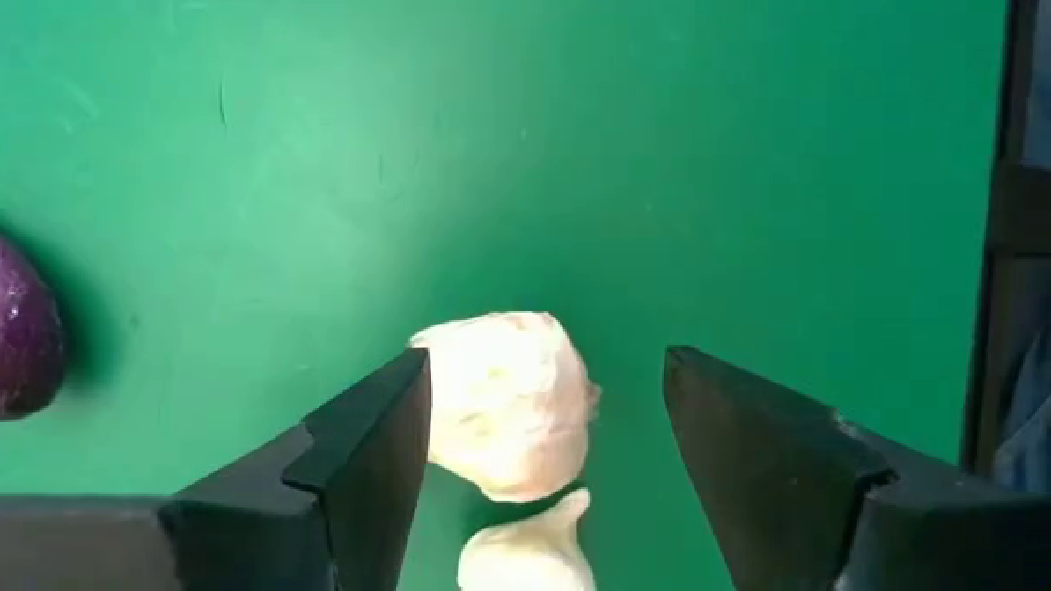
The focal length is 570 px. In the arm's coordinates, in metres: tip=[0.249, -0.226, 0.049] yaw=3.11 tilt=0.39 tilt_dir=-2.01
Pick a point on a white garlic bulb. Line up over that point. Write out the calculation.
White garlic bulb: pixel (502, 405)
Spot straight below the gripper: (532, 370)
Error right in the picture ≈ -0.006 m
Error up in the picture ≈ -0.008 m
Picture right, in the arm's axes = (cos(yaw), sin(yaw)) = (cos(3.11), sin(3.11)) = (-1.000, 0.032)
Picture up, in the arm's axes = (-sin(yaw), cos(yaw)) = (-0.032, -1.000)
Move = error right * picture right + error up * picture up = -0.006 * (-1.000, 0.032) + (-0.008) * (-0.032, -1.000) = (0.006, 0.008) m
Target = tip + move = (0.249, -0.226) + (0.006, 0.008) = (0.255, -0.218) m
Length of the move = sqrt(0.006^2 + 0.008^2) = 0.010 m
Already lined up (within 0.02 m)? 0.010 < 0.02, so yes
